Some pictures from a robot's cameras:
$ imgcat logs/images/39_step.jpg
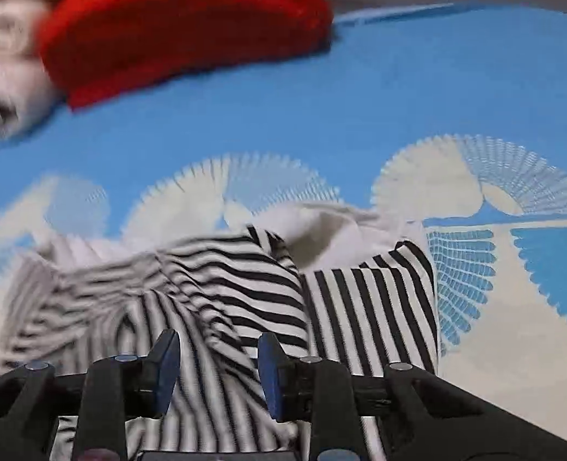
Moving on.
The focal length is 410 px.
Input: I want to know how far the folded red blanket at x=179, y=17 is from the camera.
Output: 63.0cm
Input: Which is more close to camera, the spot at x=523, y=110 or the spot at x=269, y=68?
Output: the spot at x=523, y=110
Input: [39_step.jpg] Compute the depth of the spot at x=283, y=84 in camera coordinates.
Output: 65.7cm
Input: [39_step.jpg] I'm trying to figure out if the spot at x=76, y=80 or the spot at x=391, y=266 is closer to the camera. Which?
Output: the spot at x=391, y=266
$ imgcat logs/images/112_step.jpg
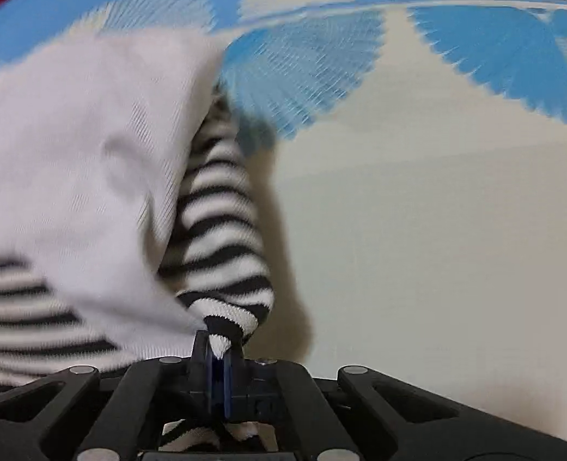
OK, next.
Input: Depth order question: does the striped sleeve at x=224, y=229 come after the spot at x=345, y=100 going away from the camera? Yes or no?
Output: no
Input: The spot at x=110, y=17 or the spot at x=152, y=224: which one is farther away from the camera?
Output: the spot at x=110, y=17
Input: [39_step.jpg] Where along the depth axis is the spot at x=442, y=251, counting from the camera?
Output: 37.8cm
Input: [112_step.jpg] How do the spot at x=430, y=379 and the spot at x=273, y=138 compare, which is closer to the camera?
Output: the spot at x=430, y=379
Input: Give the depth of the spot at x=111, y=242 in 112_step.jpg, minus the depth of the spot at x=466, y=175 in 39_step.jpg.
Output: -27.7cm
